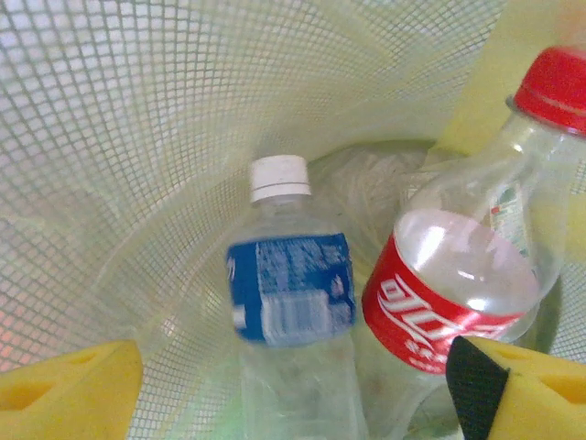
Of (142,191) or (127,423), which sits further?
(142,191)

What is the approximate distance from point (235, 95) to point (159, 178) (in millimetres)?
40

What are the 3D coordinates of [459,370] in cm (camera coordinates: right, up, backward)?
(4.2, -3.7, -8.7)

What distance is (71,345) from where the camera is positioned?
0.393 ft

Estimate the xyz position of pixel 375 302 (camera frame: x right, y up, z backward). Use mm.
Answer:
(39, -36, -159)

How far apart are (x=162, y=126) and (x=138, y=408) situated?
11.6 centimetres

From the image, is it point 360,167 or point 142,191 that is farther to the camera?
point 360,167

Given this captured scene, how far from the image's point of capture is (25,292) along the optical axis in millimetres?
100

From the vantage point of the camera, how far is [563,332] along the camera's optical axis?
22.6 cm

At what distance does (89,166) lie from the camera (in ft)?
0.323

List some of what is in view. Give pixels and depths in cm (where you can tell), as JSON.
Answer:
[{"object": "white cap", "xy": [280, 175]}, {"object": "bin", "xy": [138, 137], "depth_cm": 10.7}, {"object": "red cap", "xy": [555, 90]}]

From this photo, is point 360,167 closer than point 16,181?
No

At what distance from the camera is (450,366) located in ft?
0.303

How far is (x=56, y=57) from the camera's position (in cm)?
7.1

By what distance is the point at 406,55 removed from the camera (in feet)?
0.456

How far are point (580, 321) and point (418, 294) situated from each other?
155mm

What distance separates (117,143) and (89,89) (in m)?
0.021

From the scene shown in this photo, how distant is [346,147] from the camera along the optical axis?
236mm
